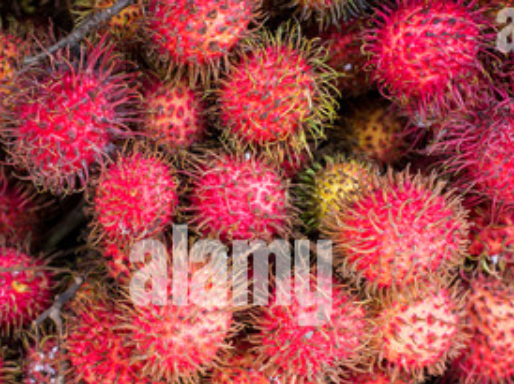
Do you know how wide the rambutan fruit seen at (68,117) is? Reply in plain English.
Best guess: 0.061 m.
If I'm looking through this camera, how far away is the rambutan fruit seen at (68,117)? Reply in plain English.
Around 0.420 m.
